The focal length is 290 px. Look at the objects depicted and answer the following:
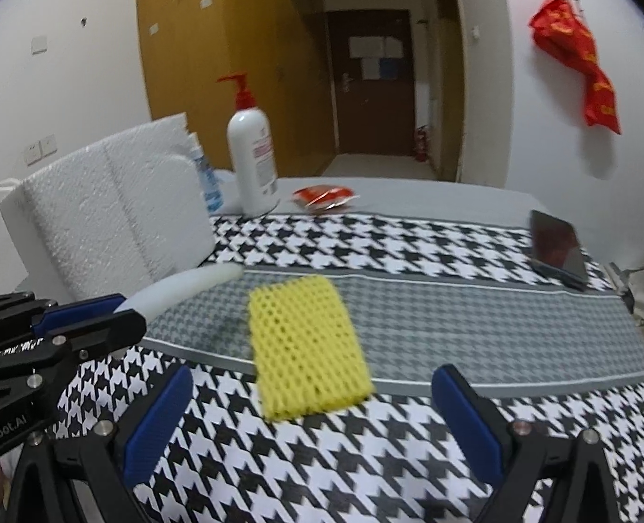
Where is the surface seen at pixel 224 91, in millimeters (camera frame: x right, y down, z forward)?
(-474, -860, 1207)

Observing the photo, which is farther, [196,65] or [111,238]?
[196,65]

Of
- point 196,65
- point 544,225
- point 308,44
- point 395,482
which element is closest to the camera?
point 395,482

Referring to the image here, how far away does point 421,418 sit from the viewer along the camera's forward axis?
14.2cm

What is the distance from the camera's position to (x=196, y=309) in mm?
236

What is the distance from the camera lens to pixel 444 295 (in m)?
0.227

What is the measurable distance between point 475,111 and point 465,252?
5.264ft

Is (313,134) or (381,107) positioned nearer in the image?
(313,134)

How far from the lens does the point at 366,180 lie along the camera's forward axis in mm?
472

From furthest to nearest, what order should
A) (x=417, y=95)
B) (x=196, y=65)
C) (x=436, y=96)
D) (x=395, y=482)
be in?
1. (x=417, y=95)
2. (x=436, y=96)
3. (x=196, y=65)
4. (x=395, y=482)

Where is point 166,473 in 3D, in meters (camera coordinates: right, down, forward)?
(-0.089, 0.121, 0.114)

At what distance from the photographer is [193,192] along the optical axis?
0.269 m

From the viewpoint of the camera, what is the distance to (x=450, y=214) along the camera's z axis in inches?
14.03

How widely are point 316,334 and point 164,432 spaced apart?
0.413 feet

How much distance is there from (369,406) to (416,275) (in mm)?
136

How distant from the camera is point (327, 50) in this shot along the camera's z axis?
9.554 feet

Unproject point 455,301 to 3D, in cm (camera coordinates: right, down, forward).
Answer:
(11.1, 3.1, 22.1)

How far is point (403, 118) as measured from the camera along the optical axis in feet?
10.714

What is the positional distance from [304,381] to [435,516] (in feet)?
0.359

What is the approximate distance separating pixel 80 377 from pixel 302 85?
258.9 centimetres

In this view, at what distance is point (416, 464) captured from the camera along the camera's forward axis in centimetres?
11.8

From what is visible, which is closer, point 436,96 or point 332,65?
point 436,96

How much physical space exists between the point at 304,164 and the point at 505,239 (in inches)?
90.25
